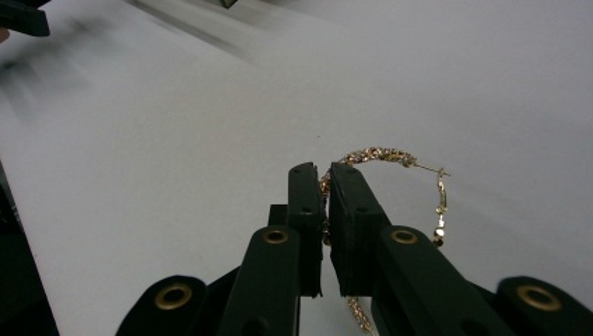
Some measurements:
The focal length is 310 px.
> Along the viewing direction, how far away is the point at [125, 311]? (in metres) Roughly is fine. Return JSON.
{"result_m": 0.15}
> Given the point at [16, 95] and the point at [74, 193], return the one closer to the camera. Return JSON.
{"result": "point at [74, 193]"}
> Say whether the point at [527, 216] is located less than 0.065 m from the camera that shot this. Return JSON.
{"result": false}
